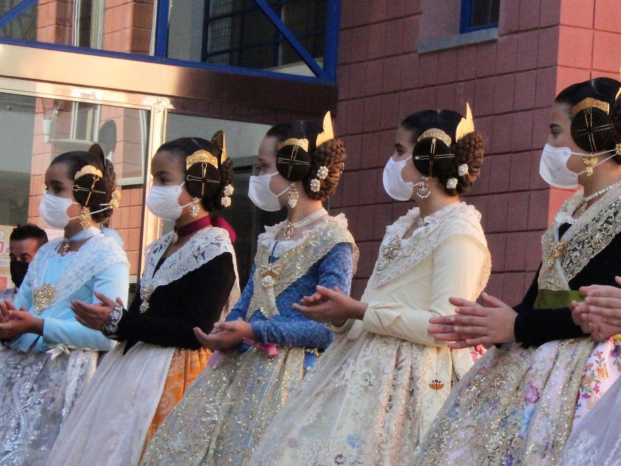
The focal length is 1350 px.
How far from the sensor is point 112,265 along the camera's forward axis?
521cm

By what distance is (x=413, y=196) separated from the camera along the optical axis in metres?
4.10

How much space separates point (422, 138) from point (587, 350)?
1.04 metres

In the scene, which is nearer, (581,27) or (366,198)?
(581,27)

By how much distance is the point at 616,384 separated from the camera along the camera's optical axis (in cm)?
287

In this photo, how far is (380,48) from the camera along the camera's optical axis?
820 centimetres

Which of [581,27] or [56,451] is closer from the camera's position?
[56,451]

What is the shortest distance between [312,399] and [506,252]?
3256 mm

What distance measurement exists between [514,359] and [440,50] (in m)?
4.56

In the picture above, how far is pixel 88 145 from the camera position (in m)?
8.34

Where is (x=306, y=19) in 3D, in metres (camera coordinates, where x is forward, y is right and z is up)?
(8.68, -0.03, 1.37)

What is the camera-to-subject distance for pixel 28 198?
8.18 m

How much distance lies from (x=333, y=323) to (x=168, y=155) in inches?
46.4

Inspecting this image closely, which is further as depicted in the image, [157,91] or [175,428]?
[157,91]

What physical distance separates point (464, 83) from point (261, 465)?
402 cm

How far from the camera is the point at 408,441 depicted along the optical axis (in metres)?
3.74

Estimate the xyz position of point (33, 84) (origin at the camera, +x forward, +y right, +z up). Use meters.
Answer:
(8.15, -1.66, 0.89)

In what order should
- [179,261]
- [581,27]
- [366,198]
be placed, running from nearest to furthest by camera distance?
[179,261]
[581,27]
[366,198]

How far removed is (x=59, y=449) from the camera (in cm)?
475

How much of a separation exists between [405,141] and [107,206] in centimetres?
175

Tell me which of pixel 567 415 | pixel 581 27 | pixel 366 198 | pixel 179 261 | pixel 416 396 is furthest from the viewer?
pixel 366 198

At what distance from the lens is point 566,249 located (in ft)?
11.0

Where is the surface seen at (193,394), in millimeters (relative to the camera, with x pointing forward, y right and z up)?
(4424, -382, -526)
